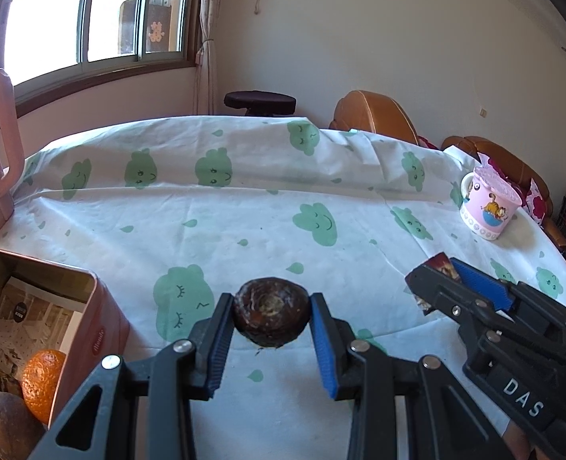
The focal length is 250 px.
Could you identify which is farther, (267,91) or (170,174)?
(267,91)

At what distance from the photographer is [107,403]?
0.135ft

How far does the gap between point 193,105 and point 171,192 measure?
83.62 inches

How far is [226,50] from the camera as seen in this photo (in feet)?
6.08

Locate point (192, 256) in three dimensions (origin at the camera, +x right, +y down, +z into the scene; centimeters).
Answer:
(-7.2, 2.1, 18.4)

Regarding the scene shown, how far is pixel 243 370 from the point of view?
0.12 meters

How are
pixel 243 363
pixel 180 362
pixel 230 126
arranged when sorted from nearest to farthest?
1. pixel 180 362
2. pixel 243 363
3. pixel 230 126

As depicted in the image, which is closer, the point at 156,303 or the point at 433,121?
the point at 156,303

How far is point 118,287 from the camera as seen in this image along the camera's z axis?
0.15 meters

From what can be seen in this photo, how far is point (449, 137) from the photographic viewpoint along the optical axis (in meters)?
2.06

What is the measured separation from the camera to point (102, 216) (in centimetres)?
20.1

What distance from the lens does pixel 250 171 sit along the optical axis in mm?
276

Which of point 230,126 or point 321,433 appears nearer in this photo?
point 321,433

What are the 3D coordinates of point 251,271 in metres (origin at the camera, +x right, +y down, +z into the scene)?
(-0.024, 0.032, 0.183)

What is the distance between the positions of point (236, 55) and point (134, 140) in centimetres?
229.2

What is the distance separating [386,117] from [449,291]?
1273 mm

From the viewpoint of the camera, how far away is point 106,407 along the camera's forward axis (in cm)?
3.9

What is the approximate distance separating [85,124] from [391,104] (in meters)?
1.68

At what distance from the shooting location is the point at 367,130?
45.39 inches

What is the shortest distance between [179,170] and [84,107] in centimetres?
118.3

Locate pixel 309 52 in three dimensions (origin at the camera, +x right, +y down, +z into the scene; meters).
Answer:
(0.265, -1.670, 1.833)

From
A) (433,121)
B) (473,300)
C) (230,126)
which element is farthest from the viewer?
(433,121)

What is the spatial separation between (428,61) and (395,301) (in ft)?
8.67
